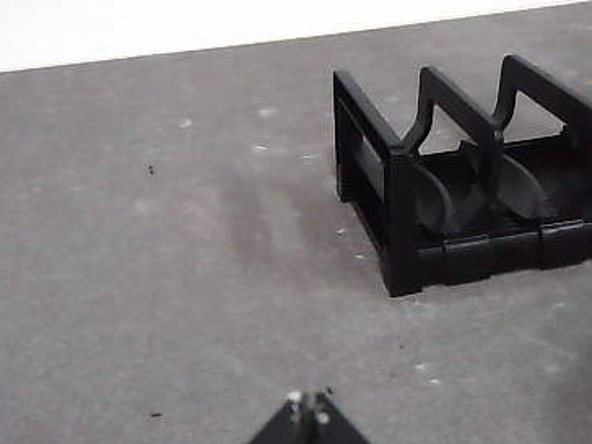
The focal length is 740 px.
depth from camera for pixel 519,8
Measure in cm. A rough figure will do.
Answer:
81 cm.
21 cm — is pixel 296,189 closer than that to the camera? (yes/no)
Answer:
No.
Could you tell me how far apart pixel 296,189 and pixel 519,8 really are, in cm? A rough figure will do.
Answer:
47 cm.
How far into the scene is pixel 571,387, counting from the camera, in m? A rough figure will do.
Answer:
0.30 m.
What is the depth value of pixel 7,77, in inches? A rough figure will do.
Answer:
28 in.
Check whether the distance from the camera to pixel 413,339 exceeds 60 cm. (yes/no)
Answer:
No.
